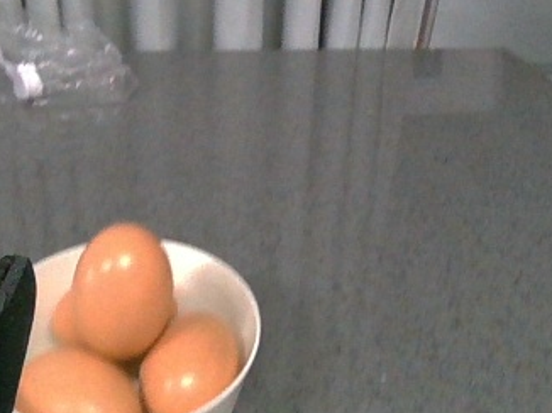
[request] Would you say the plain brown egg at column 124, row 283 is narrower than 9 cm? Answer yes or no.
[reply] Yes.
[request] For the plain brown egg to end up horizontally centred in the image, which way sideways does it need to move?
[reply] right
